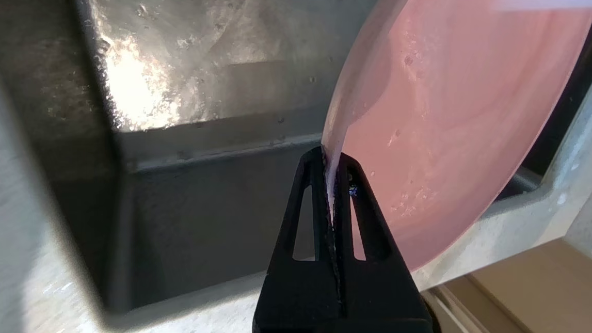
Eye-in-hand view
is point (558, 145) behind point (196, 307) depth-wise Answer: yes
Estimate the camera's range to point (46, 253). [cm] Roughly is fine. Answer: 21
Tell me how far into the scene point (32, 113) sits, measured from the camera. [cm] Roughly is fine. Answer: 19
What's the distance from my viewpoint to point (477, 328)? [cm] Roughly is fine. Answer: 123
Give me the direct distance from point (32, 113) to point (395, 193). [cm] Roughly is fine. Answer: 22
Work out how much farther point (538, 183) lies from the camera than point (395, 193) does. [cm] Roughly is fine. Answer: 20
